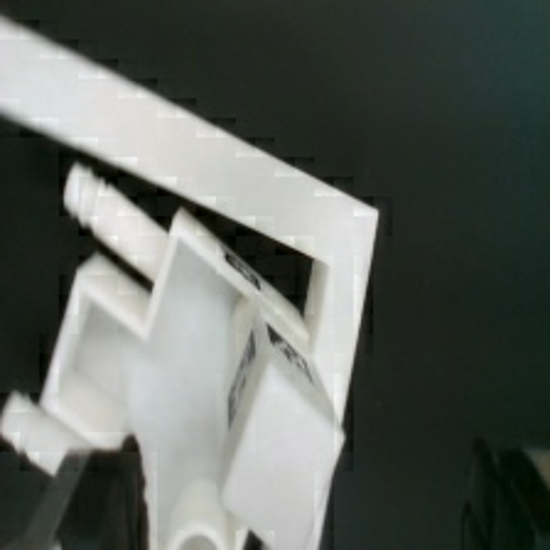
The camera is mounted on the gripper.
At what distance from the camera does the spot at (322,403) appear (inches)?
5.4 in
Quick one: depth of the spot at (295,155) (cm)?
20.6 cm
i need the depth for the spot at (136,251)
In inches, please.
7.3 in
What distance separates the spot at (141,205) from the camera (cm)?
19.7 cm
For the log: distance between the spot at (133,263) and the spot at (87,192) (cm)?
2.7 cm
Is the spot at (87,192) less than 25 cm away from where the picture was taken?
yep
